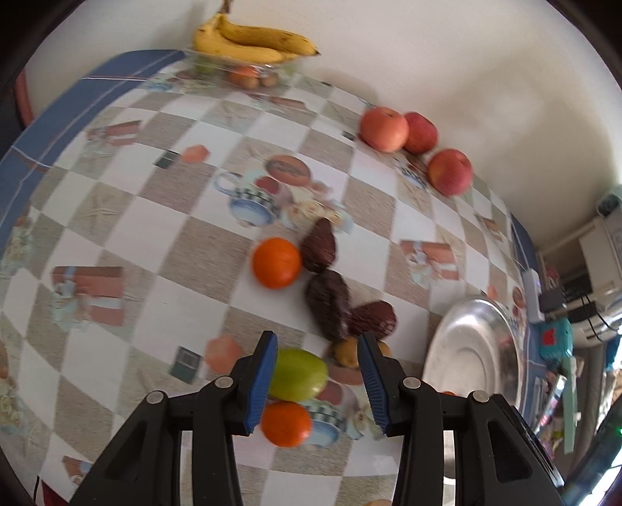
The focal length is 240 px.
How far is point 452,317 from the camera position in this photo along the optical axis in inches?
8.53

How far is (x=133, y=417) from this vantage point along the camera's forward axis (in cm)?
4.8

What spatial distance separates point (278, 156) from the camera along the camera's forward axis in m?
0.240

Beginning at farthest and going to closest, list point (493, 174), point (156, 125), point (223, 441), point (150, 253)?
1. point (493, 174)
2. point (156, 125)
3. point (150, 253)
4. point (223, 441)

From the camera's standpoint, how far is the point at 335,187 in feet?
0.825

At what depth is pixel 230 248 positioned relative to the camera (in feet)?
0.635

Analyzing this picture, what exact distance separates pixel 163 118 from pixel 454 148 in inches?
20.89

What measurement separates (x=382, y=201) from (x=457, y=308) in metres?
0.149

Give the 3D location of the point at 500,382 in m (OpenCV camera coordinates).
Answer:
(0.276, 0.160, 0.248)

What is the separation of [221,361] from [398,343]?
0.162 metres

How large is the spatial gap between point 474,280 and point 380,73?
15.55 inches

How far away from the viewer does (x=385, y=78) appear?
0.319 metres

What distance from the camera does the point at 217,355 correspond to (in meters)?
0.161

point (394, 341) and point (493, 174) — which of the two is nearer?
point (394, 341)

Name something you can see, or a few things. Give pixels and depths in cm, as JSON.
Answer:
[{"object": "checkered tablecloth", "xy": [116, 202], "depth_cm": 16.4}, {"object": "green fruit", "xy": [299, 374], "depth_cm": 14.6}, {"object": "orange", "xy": [286, 424], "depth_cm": 13.6}]

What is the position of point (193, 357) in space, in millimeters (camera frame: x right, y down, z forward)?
(-90, 62, 154)

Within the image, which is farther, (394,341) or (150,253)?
(394,341)

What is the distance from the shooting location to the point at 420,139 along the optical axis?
1.030 ft
